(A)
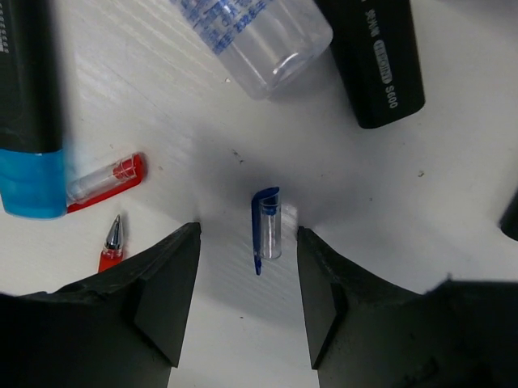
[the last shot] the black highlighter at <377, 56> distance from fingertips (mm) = 90
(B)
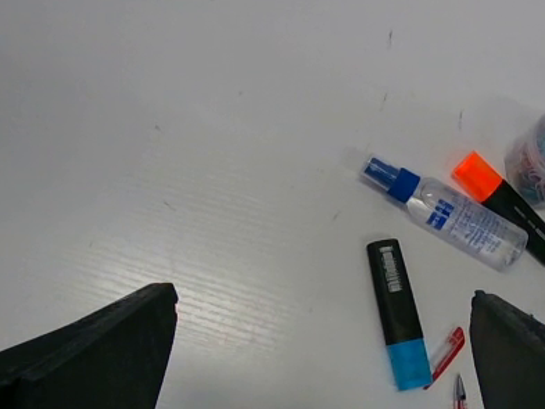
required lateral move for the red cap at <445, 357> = right
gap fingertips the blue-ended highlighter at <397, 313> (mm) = 232
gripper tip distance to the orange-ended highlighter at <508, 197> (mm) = 298
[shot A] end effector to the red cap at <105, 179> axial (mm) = 12
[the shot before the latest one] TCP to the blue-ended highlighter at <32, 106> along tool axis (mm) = 14
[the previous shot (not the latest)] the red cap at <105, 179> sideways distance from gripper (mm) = left by 62
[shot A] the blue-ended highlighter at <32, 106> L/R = left
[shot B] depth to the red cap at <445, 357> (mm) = 389
